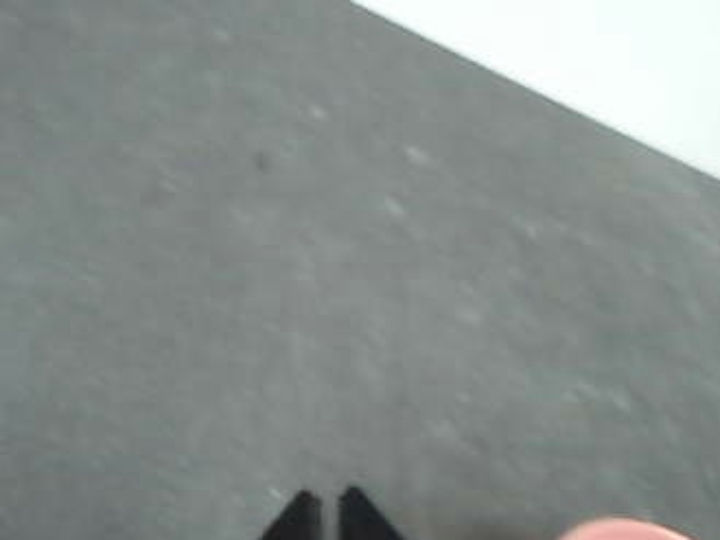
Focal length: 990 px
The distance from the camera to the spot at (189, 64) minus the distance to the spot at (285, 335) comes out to 0.134 m.
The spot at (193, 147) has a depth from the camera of 0.470 m.
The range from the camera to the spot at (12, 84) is 0.437 m.
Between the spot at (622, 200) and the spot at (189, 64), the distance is 0.318 m.
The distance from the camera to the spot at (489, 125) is 0.672 m.
